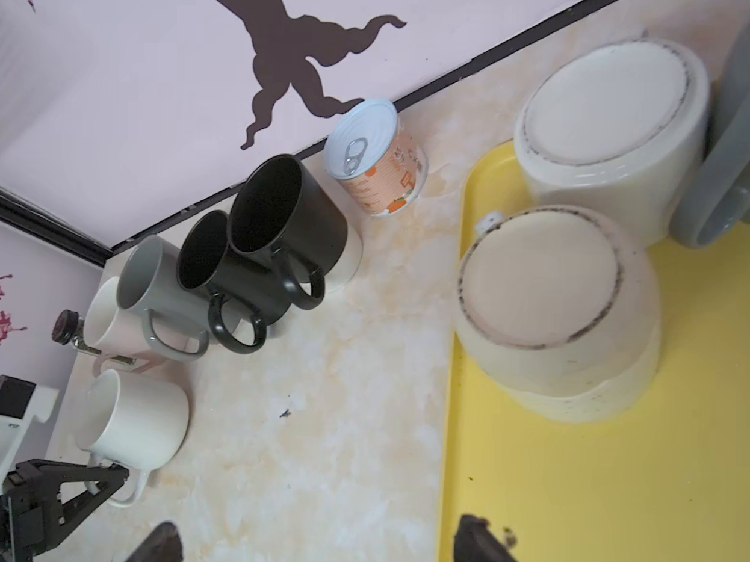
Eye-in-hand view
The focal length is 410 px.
Measure the can seen at (373, 155) to the white cup seen at (136, 411), straight line. A rough figure will do.
Answer: 32cm
Of the can seen at (373, 155) and the white cup seen at (136, 411), which has the smaller depth?
Answer: the can
20cm of clearance, enough for the can seen at (373, 155)?
Answer: yes
Give the depth of the grey mug seen at (152, 295) relative to the camera. A rough figure will do.
Answer: 39cm
